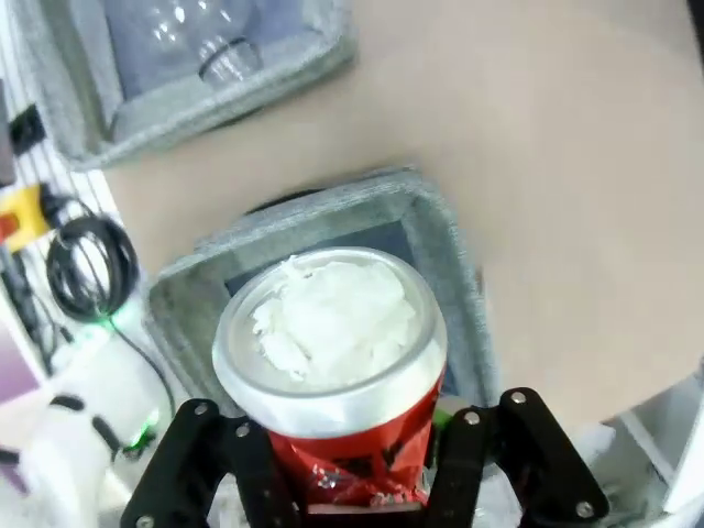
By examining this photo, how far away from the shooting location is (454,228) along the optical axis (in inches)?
8.93

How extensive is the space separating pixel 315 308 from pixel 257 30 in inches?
9.81

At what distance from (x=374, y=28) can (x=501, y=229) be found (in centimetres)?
19.3

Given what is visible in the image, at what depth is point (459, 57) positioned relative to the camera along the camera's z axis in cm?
26.8

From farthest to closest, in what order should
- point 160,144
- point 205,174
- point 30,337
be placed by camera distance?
1. point 30,337
2. point 205,174
3. point 160,144

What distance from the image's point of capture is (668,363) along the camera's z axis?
37.7 centimetres

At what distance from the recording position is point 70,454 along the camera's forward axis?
329 mm

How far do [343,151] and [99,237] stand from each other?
366 millimetres

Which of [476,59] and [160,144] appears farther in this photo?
[476,59]

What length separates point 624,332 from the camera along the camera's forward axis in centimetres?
35.9

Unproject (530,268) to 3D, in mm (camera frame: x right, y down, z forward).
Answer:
(160, -3, 333)

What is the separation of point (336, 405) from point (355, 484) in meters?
0.03

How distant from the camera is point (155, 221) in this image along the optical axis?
318 mm

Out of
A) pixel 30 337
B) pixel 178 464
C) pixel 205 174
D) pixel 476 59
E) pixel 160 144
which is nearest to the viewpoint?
pixel 178 464

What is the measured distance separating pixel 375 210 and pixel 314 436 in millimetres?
235

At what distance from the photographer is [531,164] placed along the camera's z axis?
298 mm

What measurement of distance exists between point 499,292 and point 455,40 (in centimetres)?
21.8

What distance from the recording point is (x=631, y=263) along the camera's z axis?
0.33 meters

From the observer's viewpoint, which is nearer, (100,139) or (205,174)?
(100,139)

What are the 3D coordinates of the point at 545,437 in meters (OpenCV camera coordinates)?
(0.052, 0.045, 0.093)

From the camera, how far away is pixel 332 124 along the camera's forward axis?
0.29m

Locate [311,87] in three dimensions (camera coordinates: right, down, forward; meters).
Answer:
(-0.031, -0.140, 0.279)

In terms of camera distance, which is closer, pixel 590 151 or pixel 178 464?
pixel 178 464
